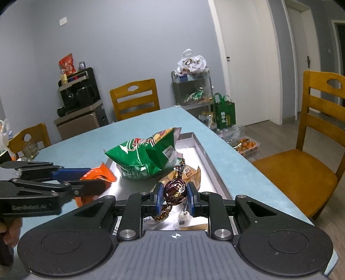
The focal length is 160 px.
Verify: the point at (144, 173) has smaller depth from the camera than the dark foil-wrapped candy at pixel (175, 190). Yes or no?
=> no
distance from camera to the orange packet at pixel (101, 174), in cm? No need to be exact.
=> Depth: 18 cm.
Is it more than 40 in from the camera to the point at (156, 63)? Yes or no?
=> yes
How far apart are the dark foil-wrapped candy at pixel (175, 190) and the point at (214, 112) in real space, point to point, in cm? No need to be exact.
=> Best guess: 167 cm.
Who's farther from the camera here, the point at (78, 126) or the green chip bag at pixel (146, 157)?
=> The point at (78, 126) is the farther one.
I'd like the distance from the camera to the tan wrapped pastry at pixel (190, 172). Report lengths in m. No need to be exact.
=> Somewhere near 0.23 m.
